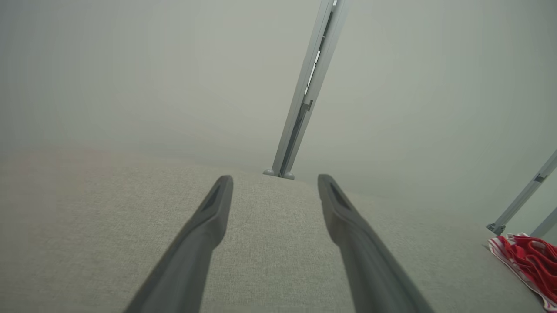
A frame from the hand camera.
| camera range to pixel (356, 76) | 638 millimeters |
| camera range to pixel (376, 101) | 676 millimeters |
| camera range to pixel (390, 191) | 838 millimeters |
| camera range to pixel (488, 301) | 278 millimeters |
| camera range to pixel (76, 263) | 187 millimeters |
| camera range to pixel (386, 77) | 642 millimeters |
